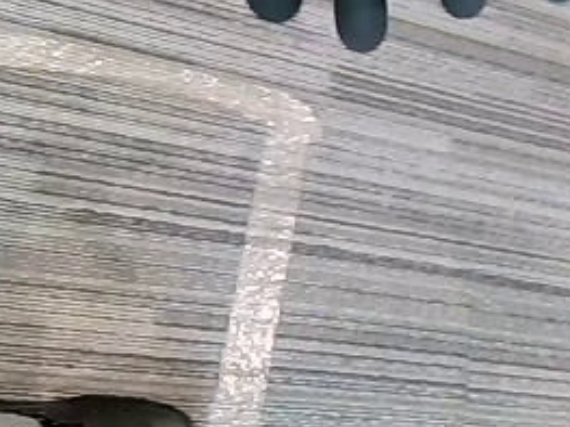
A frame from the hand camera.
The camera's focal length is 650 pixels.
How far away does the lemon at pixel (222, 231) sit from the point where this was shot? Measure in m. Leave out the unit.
No lemon visible
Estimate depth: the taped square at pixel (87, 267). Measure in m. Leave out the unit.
0.586
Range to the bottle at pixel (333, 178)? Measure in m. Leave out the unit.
No bottle in this image
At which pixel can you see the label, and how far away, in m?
Can't see any label
